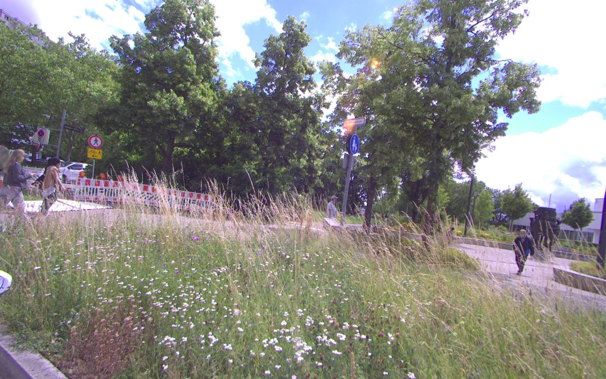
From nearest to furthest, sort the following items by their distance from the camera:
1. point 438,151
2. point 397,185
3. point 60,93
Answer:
point 438,151
point 397,185
point 60,93

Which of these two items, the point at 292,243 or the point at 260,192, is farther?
the point at 260,192

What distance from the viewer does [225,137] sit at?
17548 mm

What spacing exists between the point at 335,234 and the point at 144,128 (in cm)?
1433

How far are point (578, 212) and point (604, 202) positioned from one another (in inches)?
1080

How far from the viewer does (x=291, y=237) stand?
5409 mm

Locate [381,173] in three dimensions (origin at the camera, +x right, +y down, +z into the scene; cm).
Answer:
(356, -108, 1442)

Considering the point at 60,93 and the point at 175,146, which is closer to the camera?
the point at 175,146

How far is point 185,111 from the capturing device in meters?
15.2

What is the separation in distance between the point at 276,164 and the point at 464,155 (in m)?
9.52

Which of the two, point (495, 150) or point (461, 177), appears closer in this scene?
point (495, 150)

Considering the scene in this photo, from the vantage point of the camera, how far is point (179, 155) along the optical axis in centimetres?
1933

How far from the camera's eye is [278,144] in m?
18.6

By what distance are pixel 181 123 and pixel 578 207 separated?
122 feet

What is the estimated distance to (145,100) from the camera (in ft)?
51.5

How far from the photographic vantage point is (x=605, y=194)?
1030 centimetres

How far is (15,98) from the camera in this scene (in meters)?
29.0

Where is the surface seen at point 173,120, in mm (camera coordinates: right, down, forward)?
(-6273, -3565, 14868)

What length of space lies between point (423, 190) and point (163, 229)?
2581 cm

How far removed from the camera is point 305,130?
19555 mm

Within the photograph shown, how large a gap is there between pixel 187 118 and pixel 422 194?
2067 cm

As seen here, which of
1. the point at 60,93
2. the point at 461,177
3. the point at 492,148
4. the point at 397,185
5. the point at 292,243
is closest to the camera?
the point at 292,243

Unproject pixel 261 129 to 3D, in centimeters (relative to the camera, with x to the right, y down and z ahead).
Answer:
(-249, -382, 1792)
